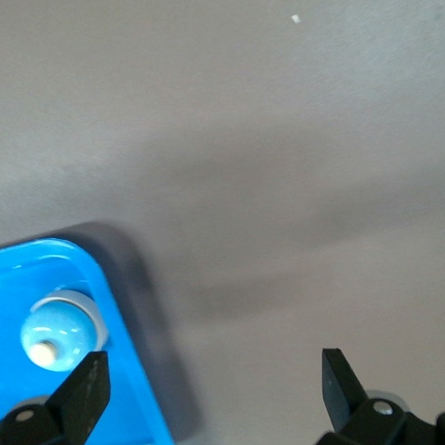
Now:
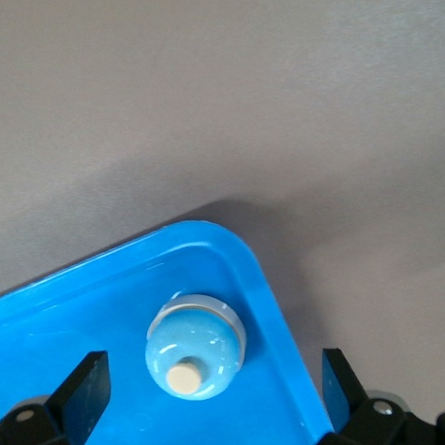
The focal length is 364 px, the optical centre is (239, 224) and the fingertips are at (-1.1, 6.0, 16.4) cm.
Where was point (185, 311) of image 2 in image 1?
[59, 303]
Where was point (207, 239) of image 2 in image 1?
[67, 254]
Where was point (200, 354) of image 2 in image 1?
[59, 338]
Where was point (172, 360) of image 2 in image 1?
[37, 339]
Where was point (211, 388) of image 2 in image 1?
[65, 363]
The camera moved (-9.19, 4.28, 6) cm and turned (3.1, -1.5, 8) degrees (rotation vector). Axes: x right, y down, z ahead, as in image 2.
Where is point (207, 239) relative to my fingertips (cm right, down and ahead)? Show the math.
In image 1: (67, 254)
Lens distortion: small
Without the rotation = (67, 254) rotated by (-3.1, 1.5, -8) degrees = (84, 296)
Shift in x = 84 − 207 = -123 px
Pixels from centre = 84 − 239 = -155 px
Depth = (focal length × move right − pixels from centre × move ahead) / shift = (364 × (-9.19) − (-155) × 6) / (-123) = (-3345.16 − (-930)) / (-123) = -2415.16 / (-123) = 19.6 cm
Right of the camera = (x − centre x) × depth / focal length = (207 − 239) × 19.6 / 364 = -1.7 cm
Down from the camera = (y − centre y) × depth / focal length = (239 − 224) × 19.6 / 364 = 0.8 cm
From the fingertips = (right, down, depth) − fingertips = (-1.7, 0.8, 19.6) − (-1.1, 6.0, 16.4) = (-0.6, -5.2, 3.2) cm
Between the fingers? no
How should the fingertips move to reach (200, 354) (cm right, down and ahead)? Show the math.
In image 1: (59, 338)
Lens distortion: small
Without the rotation = (59, 338) rotated by (-3.1, 1.5, -8) degrees = (86, 382)
Shift in x = 86 − 200 = -114 px
Pixels from centre = 86 − 239 = -153 px
Depth = (focal length × move right − pixels from centre × move ahead) / shift = (364 × (-9.19) − (-153) × 6) / (-114) = (-3345.16 − (-918)) / (-114) = -2427.16 / (-114) = 21.3 cm
Right of the camera = (x − centre x) × depth / focal length = (200 − 239) × 21.3 / 364 = -2.3 cm
Down from the camera = (y − centre y) × depth / focal length = (354 − 224) × 21.3 / 364 = 7.6 cm
From the fingertips = (right, down, depth) − fingertips = (-2.3, 7.6, 21.3) − (-1.1, 6.0, 16.4) = (-1.2, 1.6, 4.9) cm
Between the fingers? no
